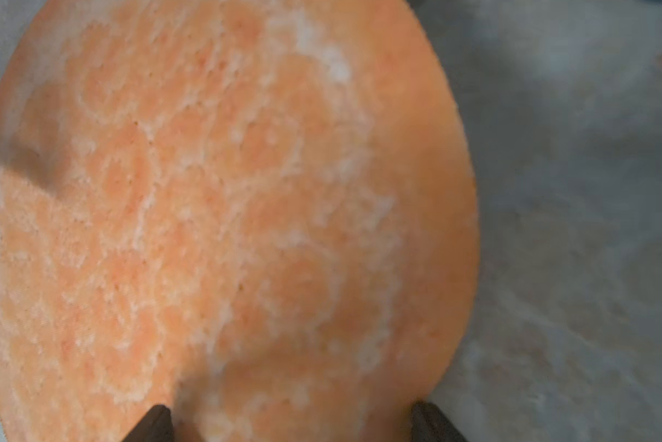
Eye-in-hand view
need to line up on the orange coaster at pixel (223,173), how much each way
A. left: 1.9 cm, up: 5.1 cm
B. left: 1.9 cm, down: 5.1 cm
A
How far in the gripper's pointing direction does the orange coaster lie beyond the fingertips?
A. 1.3 cm
B. 0.6 cm
C. 6.0 cm
D. 2.8 cm
D
